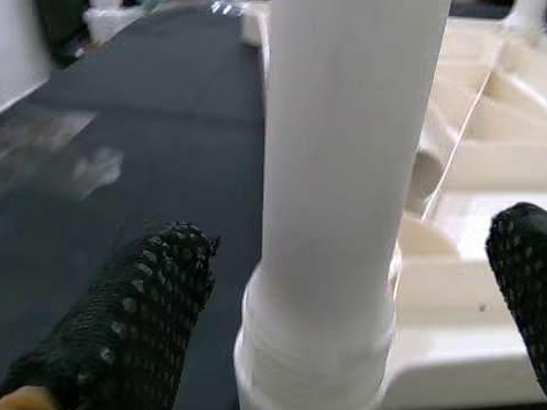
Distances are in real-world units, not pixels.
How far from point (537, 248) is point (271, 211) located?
0.06 m

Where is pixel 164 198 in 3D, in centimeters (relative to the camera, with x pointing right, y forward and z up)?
(-6.7, 29.3, 0.4)

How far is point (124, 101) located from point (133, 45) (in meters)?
0.14

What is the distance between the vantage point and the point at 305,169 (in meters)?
0.10

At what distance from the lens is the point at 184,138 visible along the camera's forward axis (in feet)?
1.18

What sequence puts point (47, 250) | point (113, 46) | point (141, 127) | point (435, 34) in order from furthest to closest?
point (113, 46) → point (141, 127) → point (47, 250) → point (435, 34)

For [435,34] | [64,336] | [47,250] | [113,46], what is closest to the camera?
[64,336]

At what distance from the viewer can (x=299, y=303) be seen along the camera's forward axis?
12.5cm

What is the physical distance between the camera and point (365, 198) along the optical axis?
4.12 inches

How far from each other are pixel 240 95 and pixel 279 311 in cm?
33.1

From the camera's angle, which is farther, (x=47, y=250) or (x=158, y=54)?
(x=158, y=54)

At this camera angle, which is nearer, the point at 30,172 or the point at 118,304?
the point at 118,304

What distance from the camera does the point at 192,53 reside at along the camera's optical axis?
511 mm

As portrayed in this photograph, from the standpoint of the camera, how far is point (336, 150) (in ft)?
0.32

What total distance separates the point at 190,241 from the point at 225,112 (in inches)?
12.55

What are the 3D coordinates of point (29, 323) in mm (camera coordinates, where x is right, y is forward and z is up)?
(-106, 209, -52)

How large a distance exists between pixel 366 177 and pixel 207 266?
0.129ft

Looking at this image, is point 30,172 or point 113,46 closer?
point 30,172

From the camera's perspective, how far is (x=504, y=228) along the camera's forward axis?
0.09 metres

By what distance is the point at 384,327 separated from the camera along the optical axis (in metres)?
0.14

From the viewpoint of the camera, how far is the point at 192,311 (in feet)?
0.30

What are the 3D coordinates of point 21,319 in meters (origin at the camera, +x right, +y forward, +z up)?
(-0.110, 0.211, -0.050)

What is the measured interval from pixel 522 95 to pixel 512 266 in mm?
364
